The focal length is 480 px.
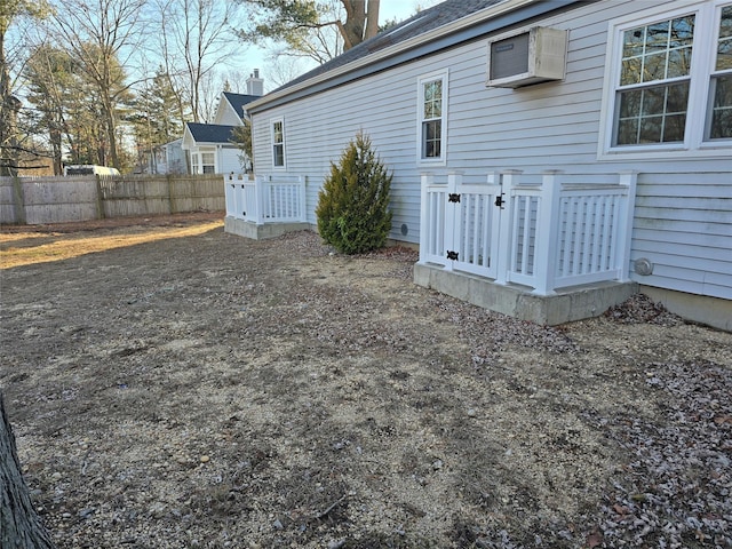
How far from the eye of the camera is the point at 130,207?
51.8 feet

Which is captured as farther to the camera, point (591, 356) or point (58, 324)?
point (58, 324)

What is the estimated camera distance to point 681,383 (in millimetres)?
3027

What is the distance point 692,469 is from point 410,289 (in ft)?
11.5

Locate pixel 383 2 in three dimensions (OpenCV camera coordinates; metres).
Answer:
(0.67, -10.21, 18.00)

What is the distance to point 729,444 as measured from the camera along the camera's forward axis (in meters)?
2.36

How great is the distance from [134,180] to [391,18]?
474 inches

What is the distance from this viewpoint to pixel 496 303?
14.7 feet

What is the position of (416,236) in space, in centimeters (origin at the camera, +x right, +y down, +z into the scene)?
(82, -62, 772)

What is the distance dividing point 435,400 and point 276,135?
10845 millimetres

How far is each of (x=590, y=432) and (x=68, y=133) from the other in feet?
90.1

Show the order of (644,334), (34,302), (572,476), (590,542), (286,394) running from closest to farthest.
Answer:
(590,542)
(572,476)
(286,394)
(644,334)
(34,302)

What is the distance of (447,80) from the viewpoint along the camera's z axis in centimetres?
674

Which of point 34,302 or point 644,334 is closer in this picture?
point 644,334

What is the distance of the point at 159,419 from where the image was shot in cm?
274

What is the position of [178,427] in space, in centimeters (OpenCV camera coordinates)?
(-103, 84, 264)

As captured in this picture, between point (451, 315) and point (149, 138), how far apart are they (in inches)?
1356

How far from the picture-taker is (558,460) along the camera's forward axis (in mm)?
2291

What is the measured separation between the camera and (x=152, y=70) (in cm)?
2528

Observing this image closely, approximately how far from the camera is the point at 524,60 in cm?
508

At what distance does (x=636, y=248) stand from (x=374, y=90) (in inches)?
214

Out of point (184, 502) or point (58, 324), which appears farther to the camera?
point (58, 324)

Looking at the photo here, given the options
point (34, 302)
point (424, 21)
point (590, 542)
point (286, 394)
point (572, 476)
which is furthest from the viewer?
point (424, 21)
